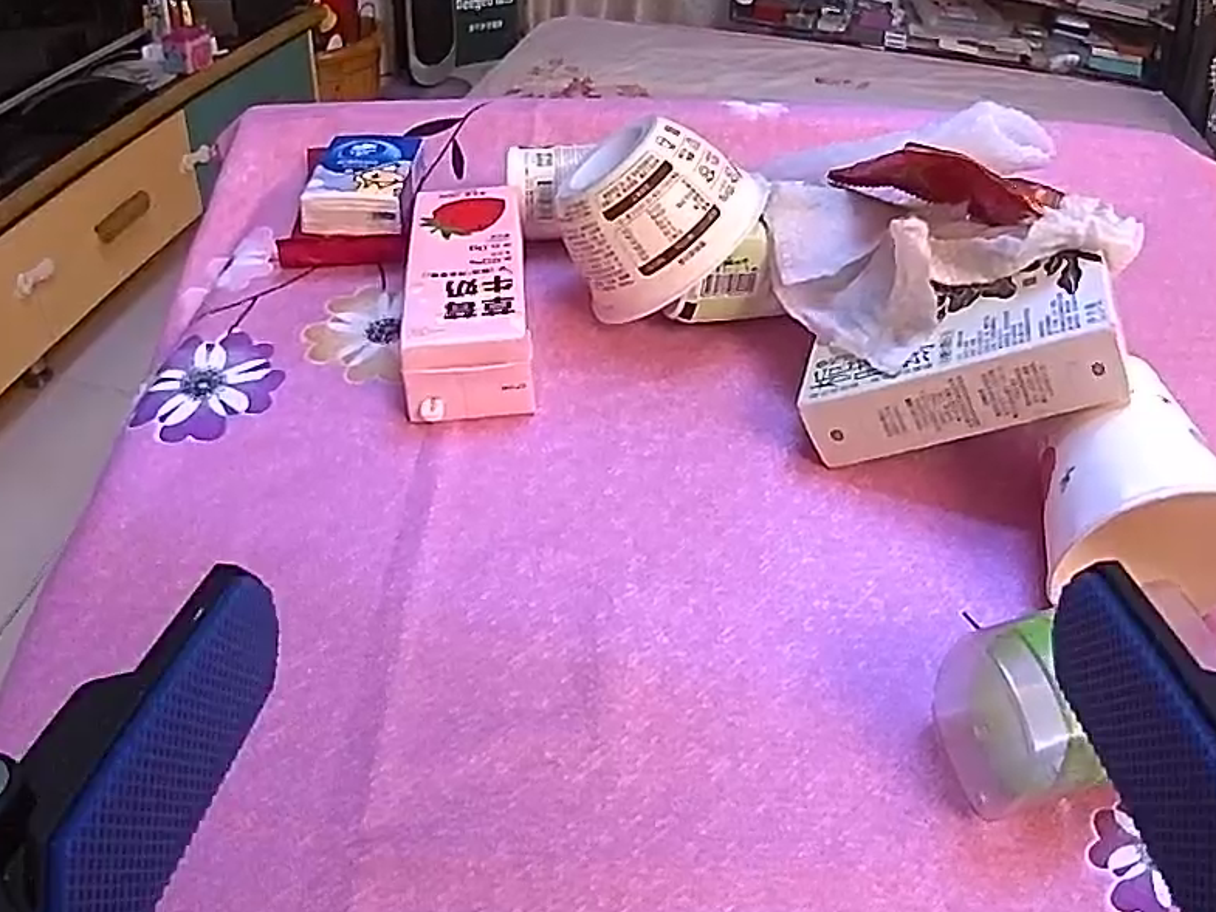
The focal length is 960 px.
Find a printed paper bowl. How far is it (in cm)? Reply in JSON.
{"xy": [662, 220], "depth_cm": 37.3}
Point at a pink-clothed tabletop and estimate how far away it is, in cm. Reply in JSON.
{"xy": [600, 692], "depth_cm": 26.1}
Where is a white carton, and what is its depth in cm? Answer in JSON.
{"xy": [956, 383], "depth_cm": 31.1}
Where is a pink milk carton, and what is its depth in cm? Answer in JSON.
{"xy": [468, 305], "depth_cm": 35.7}
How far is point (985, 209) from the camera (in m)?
0.345
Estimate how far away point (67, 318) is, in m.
1.440
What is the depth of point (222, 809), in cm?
21.7
